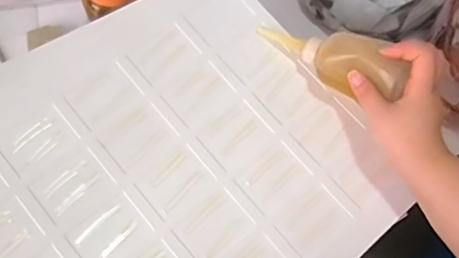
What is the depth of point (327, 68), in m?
0.51
